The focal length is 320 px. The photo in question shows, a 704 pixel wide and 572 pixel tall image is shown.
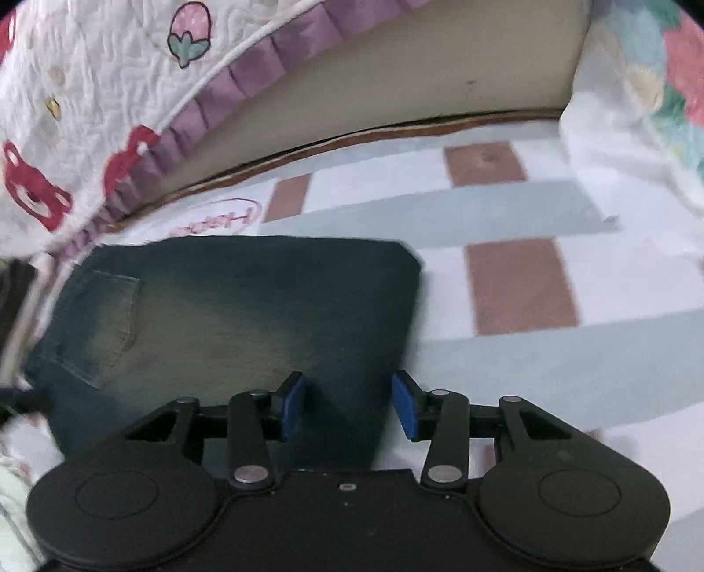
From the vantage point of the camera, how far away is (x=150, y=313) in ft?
0.745

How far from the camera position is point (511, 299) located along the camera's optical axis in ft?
0.606

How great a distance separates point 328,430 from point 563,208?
22.7cm

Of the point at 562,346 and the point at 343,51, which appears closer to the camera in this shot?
the point at 562,346

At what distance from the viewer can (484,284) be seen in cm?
19.7

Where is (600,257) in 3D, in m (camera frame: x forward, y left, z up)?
(0.173, -0.175, 0.031)

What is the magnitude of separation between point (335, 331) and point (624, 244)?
0.698ft

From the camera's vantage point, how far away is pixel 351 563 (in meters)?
0.037

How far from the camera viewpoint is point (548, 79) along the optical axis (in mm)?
232

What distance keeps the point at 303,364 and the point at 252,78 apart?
0.289 metres

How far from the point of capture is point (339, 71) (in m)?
0.271

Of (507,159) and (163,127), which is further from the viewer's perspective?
(163,127)

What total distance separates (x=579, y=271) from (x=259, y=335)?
0.205m

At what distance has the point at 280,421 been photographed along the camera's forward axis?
95 mm

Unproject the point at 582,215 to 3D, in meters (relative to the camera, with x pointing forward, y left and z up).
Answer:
(0.194, -0.179, 0.066)

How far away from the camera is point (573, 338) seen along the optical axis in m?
0.157

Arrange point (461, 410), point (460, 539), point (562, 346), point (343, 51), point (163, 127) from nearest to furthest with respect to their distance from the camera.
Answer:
point (460, 539) < point (461, 410) < point (562, 346) < point (343, 51) < point (163, 127)

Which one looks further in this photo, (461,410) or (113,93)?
(113,93)

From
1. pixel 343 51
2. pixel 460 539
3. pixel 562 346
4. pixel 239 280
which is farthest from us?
pixel 343 51

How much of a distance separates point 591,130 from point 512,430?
0.980 feet

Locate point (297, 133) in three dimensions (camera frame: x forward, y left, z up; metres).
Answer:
(0.345, 0.058, 0.199)

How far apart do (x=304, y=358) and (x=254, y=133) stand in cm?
30.8

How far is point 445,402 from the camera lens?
0.089 meters
